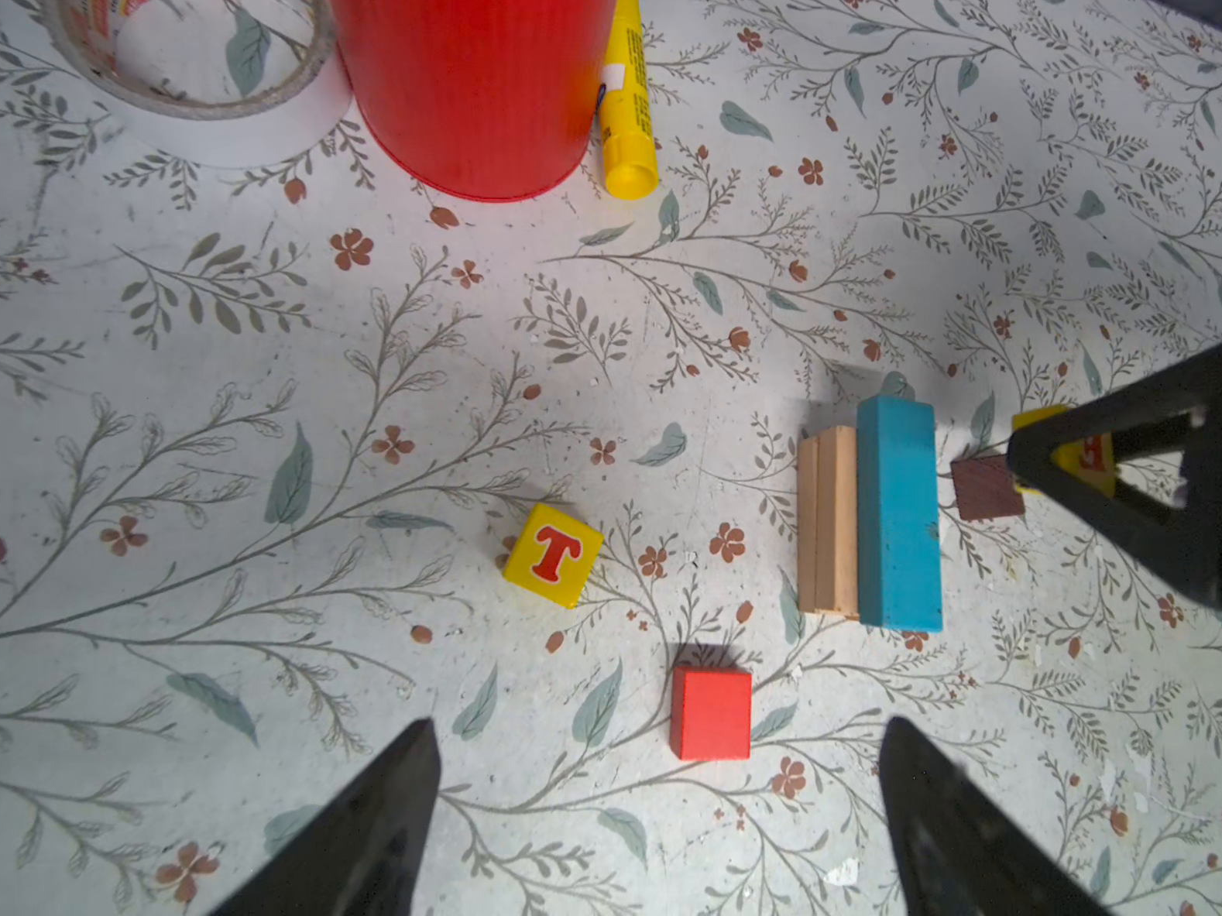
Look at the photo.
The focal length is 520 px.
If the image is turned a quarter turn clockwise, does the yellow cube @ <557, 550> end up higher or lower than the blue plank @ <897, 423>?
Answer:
higher
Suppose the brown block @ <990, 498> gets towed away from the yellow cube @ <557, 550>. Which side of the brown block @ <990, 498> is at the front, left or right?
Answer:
right
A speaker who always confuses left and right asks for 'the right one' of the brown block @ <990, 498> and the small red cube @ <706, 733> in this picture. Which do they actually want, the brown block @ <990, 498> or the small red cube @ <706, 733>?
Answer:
the small red cube
